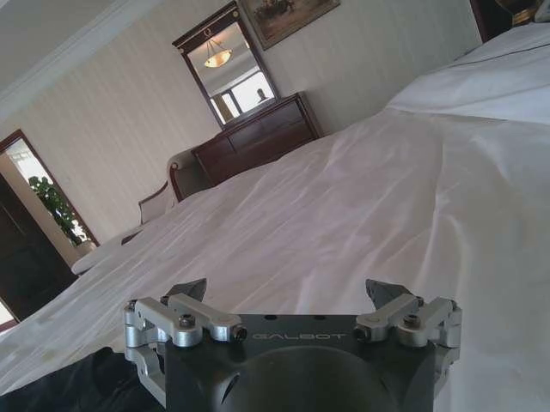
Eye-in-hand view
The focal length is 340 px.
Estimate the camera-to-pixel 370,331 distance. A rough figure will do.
12 cm
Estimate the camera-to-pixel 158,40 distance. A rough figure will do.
335 cm
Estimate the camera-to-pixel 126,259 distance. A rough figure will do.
103 cm
